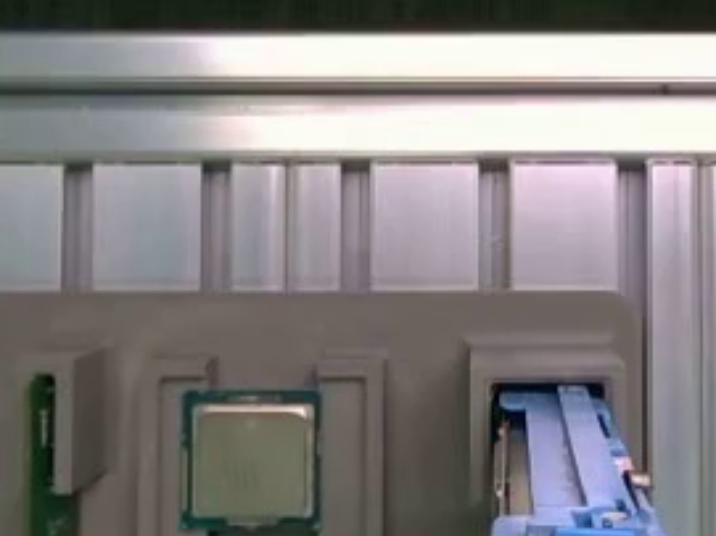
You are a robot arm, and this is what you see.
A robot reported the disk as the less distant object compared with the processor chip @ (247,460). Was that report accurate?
yes
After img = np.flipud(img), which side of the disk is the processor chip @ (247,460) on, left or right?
left
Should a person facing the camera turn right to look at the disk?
no
